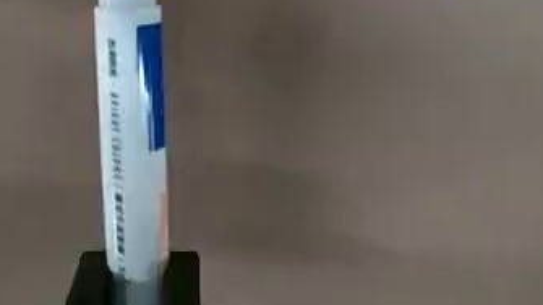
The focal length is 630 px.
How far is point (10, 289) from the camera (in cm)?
21.1
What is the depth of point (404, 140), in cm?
17.6
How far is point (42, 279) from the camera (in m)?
0.21
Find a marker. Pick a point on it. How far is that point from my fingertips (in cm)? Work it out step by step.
Where the fingertips would meet: pixel (144, 279), depth ≈ 15.6 cm
Marker: pixel (128, 15), depth ≈ 12.4 cm
Ahead = object depth − fingertip depth = 12.4 − 15.6 = -3.2 cm
Right of the fingertips ≈ -0.1 cm
Down from the fingertips ≈ -6.3 cm
Total distance = √(ahead² + right² + down²) = √((-3.2)² + (-0.1)² + (-6.3)²) = 7.1 cm
